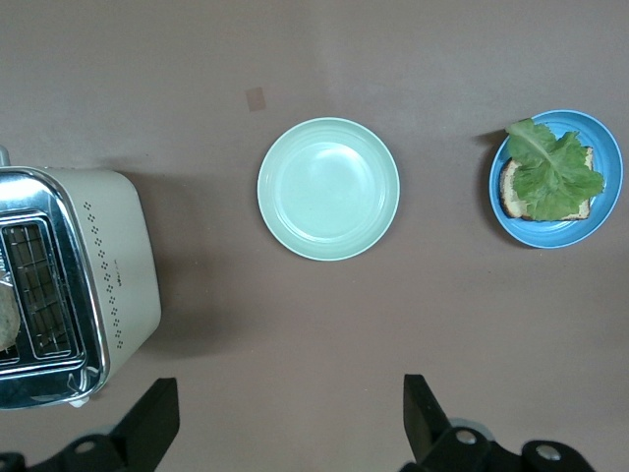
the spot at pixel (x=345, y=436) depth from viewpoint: 62 centimetres.
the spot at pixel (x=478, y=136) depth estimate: 56 centimetres.
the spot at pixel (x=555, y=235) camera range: 57 centimetres.
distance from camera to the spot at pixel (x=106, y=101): 52 centimetres.
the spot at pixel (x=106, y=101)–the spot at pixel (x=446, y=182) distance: 50 centimetres.
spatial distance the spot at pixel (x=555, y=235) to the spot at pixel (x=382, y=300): 28 centimetres.
